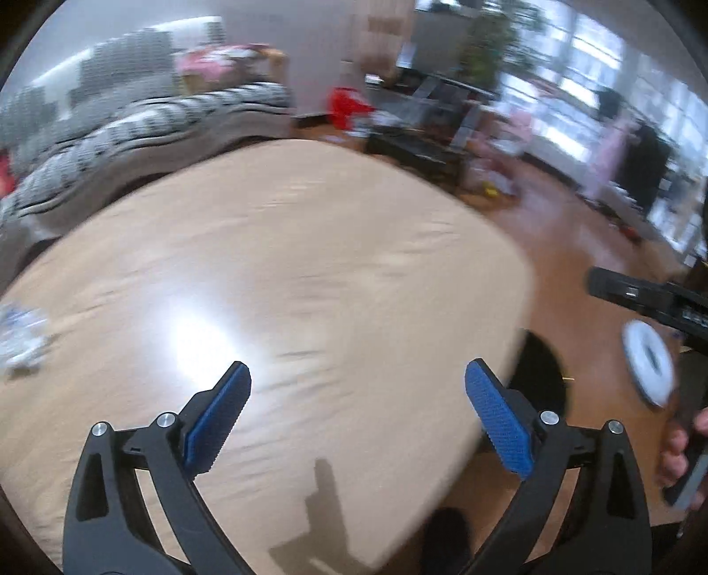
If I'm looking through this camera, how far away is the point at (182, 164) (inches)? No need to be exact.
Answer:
26 in
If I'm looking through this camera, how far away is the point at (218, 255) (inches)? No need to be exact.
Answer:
10 in
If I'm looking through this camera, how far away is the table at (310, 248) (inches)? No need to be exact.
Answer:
11 in
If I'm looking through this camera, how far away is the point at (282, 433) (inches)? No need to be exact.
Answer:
6 in
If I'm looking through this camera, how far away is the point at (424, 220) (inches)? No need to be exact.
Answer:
13 in
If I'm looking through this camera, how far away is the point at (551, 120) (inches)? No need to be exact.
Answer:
81 in
